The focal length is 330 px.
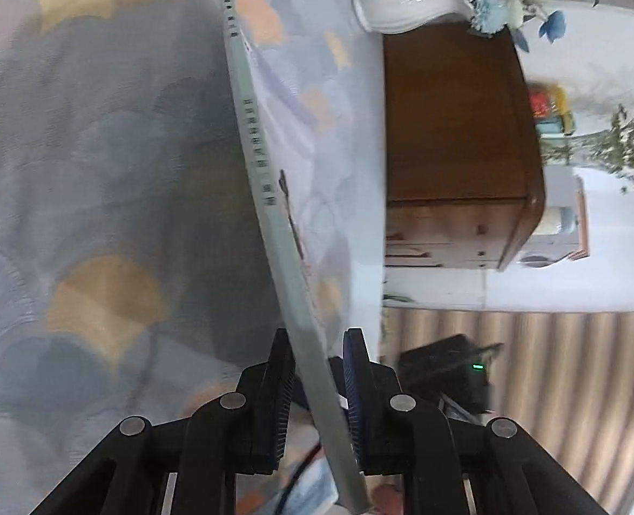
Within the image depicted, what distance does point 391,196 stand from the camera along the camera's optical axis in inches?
18.94

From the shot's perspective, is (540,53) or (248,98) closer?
(248,98)

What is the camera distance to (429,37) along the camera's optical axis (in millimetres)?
470

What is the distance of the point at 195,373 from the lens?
0.156 metres

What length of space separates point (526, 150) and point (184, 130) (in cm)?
43.7

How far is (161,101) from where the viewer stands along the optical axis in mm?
132

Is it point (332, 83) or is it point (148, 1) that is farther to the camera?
point (332, 83)

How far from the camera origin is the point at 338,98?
0.307 metres

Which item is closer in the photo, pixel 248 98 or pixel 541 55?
pixel 248 98

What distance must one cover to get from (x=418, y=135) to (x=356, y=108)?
14.9cm

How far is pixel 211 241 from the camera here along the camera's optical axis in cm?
16.8

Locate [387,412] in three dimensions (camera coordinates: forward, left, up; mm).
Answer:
(74, -17, -38)

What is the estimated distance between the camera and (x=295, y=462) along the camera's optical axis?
0.236m

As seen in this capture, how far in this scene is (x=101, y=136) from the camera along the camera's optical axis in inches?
4.24

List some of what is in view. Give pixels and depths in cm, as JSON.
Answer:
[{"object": "brown cabinet", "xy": [457, 120], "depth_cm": 43.8}]

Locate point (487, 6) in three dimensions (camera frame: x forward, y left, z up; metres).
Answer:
(0.305, -0.230, 0.337)

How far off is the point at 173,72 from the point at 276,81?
0.309ft

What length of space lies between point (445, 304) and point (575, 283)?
705 mm
